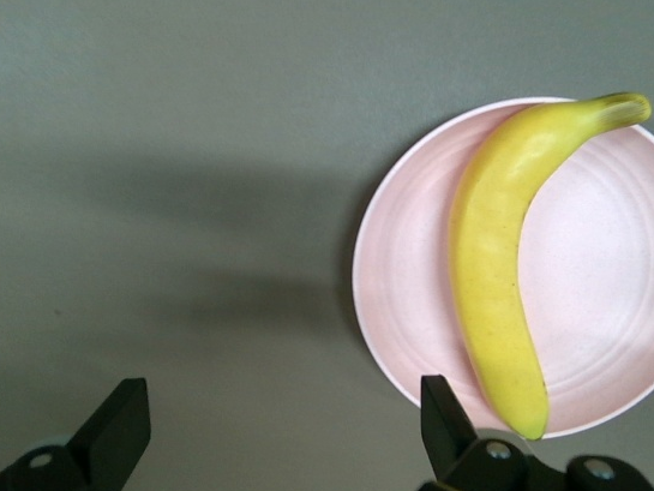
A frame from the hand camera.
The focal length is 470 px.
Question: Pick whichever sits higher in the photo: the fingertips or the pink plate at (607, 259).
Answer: In the photo, the pink plate at (607, 259) appears higher than the fingertips.

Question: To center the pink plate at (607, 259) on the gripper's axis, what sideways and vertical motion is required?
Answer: That's 18.4 cm right and 2.4 cm up.

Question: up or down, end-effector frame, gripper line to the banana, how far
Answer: Moving 7.1 cm up aligns it.

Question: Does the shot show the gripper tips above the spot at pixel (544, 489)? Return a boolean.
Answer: True.

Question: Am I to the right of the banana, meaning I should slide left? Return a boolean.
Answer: False

